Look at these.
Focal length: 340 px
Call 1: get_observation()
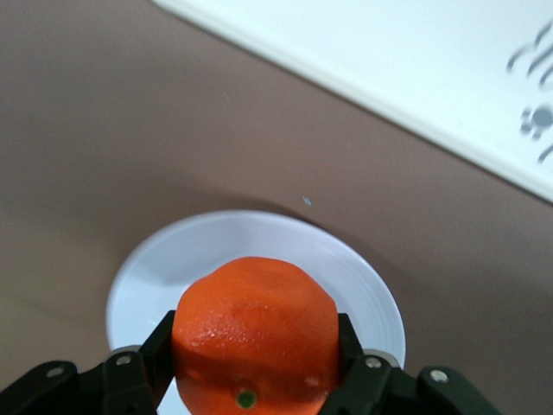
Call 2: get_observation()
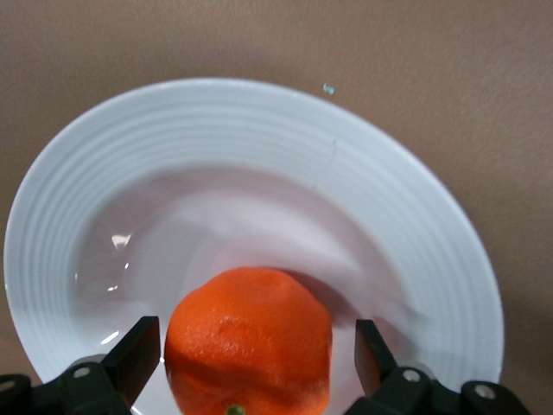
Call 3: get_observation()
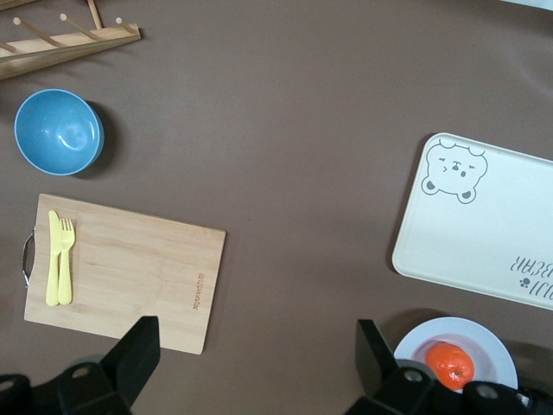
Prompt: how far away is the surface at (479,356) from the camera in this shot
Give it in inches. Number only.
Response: 25.0

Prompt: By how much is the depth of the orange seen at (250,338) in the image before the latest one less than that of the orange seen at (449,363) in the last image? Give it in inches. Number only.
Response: 19.3

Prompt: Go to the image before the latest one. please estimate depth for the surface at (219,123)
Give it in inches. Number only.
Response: 4.6

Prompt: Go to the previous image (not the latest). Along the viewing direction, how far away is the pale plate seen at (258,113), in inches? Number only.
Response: 4.4

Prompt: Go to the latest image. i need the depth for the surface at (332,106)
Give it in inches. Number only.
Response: 23.0

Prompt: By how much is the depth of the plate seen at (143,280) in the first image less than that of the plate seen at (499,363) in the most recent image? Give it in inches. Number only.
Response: 15.5

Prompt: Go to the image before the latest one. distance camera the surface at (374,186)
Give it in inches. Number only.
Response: 4.6

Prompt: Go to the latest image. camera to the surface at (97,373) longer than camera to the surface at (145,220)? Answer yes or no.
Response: No

